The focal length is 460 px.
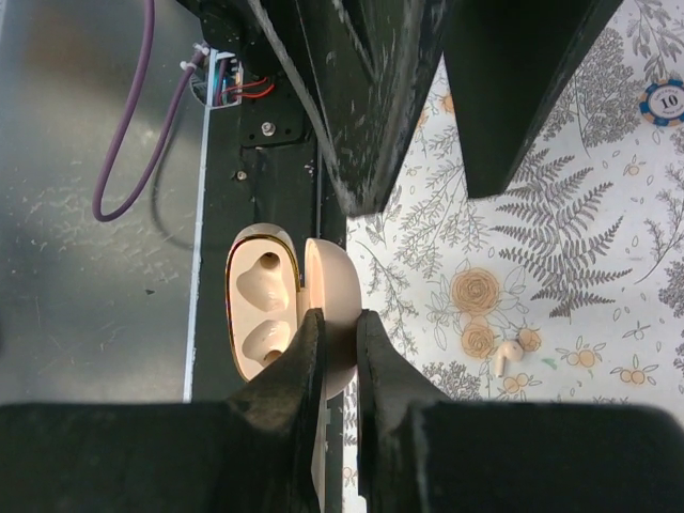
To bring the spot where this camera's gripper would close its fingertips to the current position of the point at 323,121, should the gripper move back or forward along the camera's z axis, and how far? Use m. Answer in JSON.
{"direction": "back", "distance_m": 0.025}

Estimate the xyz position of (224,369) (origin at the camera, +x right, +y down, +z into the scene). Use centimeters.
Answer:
(-11.1, 10.7, 43.8)

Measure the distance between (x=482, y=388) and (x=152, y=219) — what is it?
372mm

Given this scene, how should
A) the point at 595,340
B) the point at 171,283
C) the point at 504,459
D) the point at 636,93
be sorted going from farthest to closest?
1. the point at 171,283
2. the point at 636,93
3. the point at 595,340
4. the point at 504,459

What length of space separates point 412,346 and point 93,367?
0.336 metres

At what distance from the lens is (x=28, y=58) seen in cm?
61.0

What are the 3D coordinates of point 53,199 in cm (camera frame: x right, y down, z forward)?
(-34.2, -6.8, 54.7)

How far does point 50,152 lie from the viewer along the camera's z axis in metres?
0.564

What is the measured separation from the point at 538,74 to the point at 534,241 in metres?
0.270

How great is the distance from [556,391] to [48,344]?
0.514 metres

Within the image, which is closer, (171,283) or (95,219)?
(171,283)

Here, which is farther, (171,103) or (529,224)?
(171,103)

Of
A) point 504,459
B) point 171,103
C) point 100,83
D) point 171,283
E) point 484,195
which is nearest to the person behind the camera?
point 504,459

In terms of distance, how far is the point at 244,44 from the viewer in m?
0.412

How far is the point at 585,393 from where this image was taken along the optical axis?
1.147 ft

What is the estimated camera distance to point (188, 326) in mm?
459

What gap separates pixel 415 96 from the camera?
105mm

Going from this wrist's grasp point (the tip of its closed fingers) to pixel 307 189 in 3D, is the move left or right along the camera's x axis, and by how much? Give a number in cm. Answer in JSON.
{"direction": "left", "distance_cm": 3.4}

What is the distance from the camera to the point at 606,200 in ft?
1.217

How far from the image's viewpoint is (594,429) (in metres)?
0.033

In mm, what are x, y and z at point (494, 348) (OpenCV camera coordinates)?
(124, 76, 375)

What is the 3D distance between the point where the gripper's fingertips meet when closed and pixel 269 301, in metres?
0.024

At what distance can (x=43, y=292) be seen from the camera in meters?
0.524

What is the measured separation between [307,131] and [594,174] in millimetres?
262

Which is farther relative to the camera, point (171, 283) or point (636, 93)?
point (171, 283)

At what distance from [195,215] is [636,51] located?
43.2 centimetres

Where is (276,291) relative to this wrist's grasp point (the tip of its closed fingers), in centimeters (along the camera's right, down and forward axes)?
(-2.1, -0.9, 0.1)
